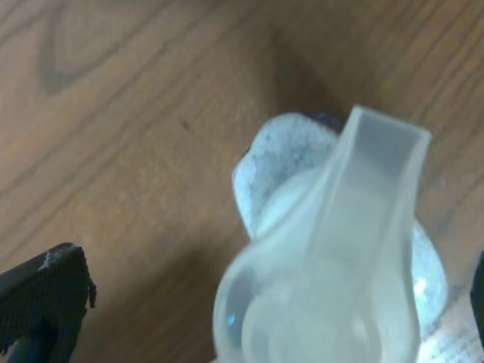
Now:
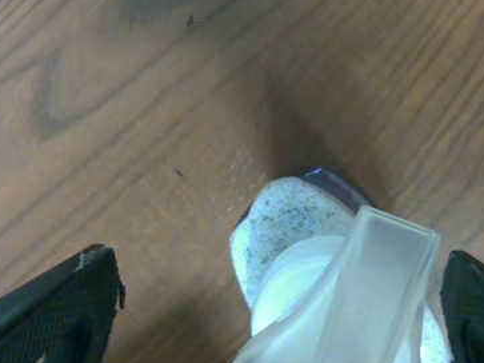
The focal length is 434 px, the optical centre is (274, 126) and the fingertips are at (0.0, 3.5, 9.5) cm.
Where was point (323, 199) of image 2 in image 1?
[323, 133]
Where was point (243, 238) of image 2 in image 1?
[245, 173]
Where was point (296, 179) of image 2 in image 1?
[297, 114]
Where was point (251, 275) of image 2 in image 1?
[253, 208]
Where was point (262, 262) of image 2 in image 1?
[263, 195]
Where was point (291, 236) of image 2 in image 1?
[291, 169]
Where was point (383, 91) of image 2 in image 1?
[388, 38]
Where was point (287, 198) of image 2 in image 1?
[288, 132]
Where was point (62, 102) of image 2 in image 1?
[67, 56]
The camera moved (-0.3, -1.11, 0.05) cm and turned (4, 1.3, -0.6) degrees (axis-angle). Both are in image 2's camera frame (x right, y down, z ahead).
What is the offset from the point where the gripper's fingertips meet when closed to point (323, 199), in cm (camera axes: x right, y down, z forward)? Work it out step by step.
Same point in image 1: (323, 133)
Lens distortion: small
Corrected for the turn = (323, 133) rotated by (-4, -1.3, 0.6) degrees = (313, 164)
Disparity in y = 164 − 199 = -35 px
Pixels from centre = 164 − 126 = 38 px
Depth = (focal length × move down − pixels from centre × move ahead) ÷ disparity = (434 × (-1.11) − 38 × 0.05) ÷ (-35) = (-481.74 − 1.9) ÷ (-35) = -483.64 ÷ (-35) = 13.8 cm
Right of the camera = (x − centre x) × depth ÷ focal length = (323 − 274) × 13.8 ÷ 434 = 1.6 cm
Down from the camera = (y − centre y) × depth ÷ focal length = (199 − 126) × 13.8 ÷ 434 = 2.3 cm
Offset = (right, down, depth) − fingertips = (1.6, 2.3, 13.8) − (0.0, 3.5, 9.5) = (1.6, -1.2, 4.3) cm
Would closing now pinch that exact spot? no
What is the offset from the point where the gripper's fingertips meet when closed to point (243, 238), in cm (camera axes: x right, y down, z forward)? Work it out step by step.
Same point in image 1: (245, 173)
Lens distortion: small
Corrected for the turn = (245, 173) rotated by (-4, -1.3, 0.6) degrees = (234, 204)
Disparity in y = 204 − 238 = -34 px
Pixels from centre = 204 − 126 = 78 px
Depth = (focal length × move down − pixels from centre × move ahead) ÷ disparity = (434 × (-1.11) − 78 × 0.05) ÷ (-34) = (-481.74 − 3.9) ÷ (-34) = -485.64 ÷ (-34) = 14.3 cm
Right of the camera = (x − centre x) × depth ÷ focal length = (243 − 274) × 14.3 ÷ 434 = -1.0 cm
Down from the camera = (y − centre y) × depth ÷ focal length = (238 − 126) × 14.3 ÷ 434 = 3.7 cm
Offset = (right, down, depth) − fingertips = (-1.0, 3.7, 14.3) − (0.0, 3.5, 9.5) = (-1.0, 0.2, 4.8) cm
Would closing now pinch that exact spot? no
